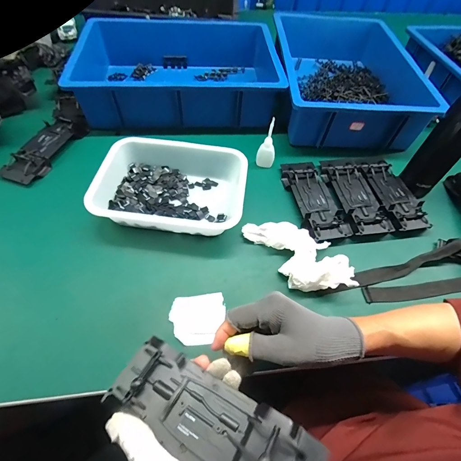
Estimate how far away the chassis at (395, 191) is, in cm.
55.3
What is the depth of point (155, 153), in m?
0.480
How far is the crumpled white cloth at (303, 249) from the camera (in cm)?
46.0
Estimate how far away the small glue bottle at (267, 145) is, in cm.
55.2
